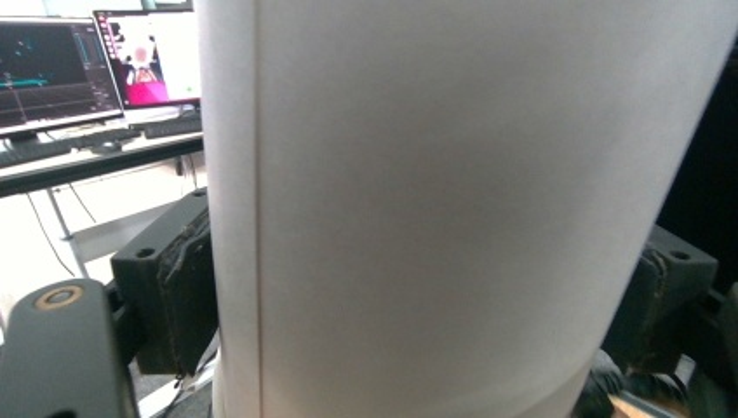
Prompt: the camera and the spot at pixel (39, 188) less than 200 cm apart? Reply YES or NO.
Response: YES

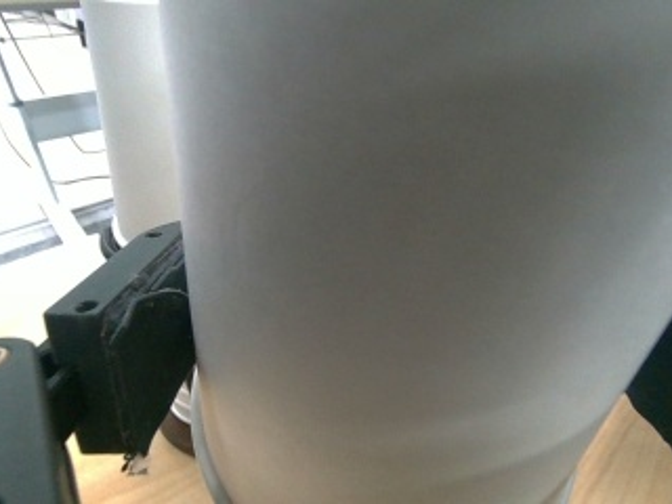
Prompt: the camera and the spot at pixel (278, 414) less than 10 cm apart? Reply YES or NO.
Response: YES

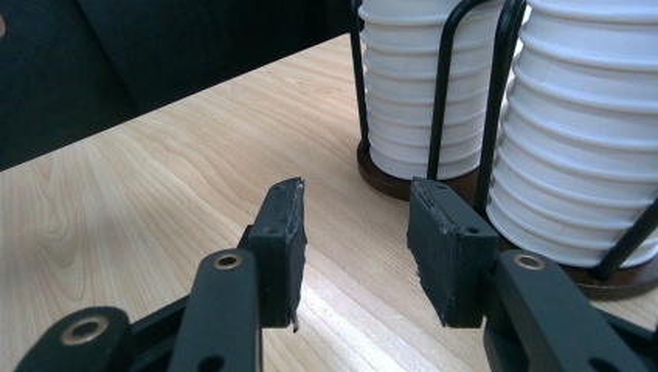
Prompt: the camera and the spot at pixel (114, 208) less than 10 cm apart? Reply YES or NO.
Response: NO

